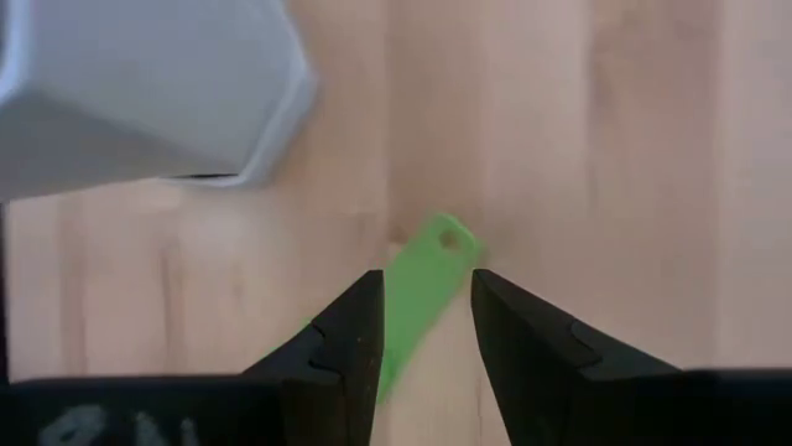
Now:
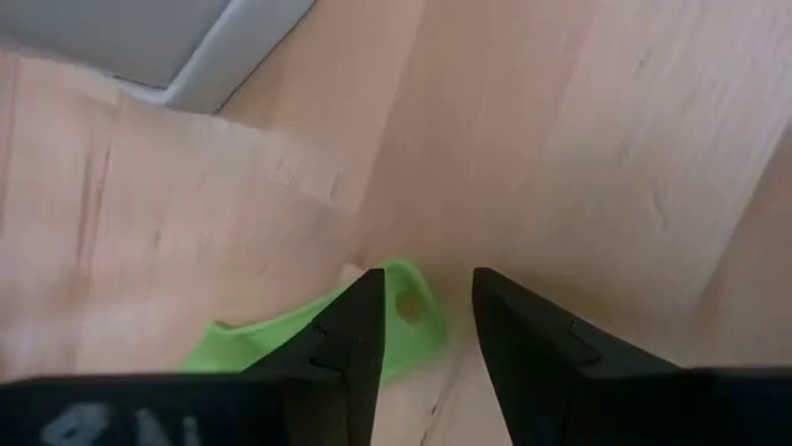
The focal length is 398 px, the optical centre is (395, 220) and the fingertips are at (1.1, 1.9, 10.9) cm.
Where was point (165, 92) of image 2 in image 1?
[239, 175]
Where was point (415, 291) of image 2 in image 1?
[451, 229]
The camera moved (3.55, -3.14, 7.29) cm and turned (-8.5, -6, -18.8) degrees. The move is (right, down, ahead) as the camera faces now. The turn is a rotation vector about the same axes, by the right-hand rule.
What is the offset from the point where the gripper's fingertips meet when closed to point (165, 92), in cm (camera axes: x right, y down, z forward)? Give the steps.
In image 1: (239, 175)
Lens distortion: small
With the camera's turn undone = (239, 175) rotated by (8.5, 6, 18.8) degrees = (312, 75)
Parallax in x = 312 - 165 = 147 px
Pixels from centre = 312 - 395 = -83 px
Depth = (focal length × move right - pixels from centre × move ahead) / parallax = (398 × 3.55 - (-83) × 7.29) / 147 = (1412.9 - (-605.07)) / 147 = 2017.97 / 147 = 13.7 cm
Right of the camera = (x - centre x) × depth / focal length = (165 - 395) × 13.7 / 398 = -7.9 cm
Down from the camera = (y - centre y) × depth / focal length = (92 - 220) × 13.7 / 398 = -4.4 cm
Offset = (right, down, depth) - fingertips = (-7.9, -4.4, 13.7) - (1.1, 1.9, 10.9) = (-9.0, -6.3, 2.8) cm
Is that point where the fingertips would close? no
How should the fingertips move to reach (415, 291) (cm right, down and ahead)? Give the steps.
In image 1: (451, 229)
Lens distortion: small
With the camera's turn undone = (451, 229) rotated by (8.5, 6, 18.8) degrees = (498, 195)
Parallax in y = 195 - 291 = -96 px
Pixels from centre = 195 - 220 = -25 px
Depth = (focal length × move down - pixels from centre × move ahead) / parallax = (398 × (-3.14) - (-25) × 7.29) / (-96) = (-1249.72 - (-182.25)) / (-96) = -1067.47 / (-96) = 11.1 cm
Right of the camera = (x - centre x) × depth / focal length = (415 - 395) × 11.1 / 398 = 0.6 cm
Down from the camera = (y - centre y) × depth / focal length = (291 - 220) × 11.1 / 398 = 2.0 cm
Offset = (right, down, depth) - fingertips = (0.6, 2.0, 11.1) - (1.1, 1.9, 10.9) = (-0.5, 0.1, 0.2) cm
Is that point where the fingertips would close? yes
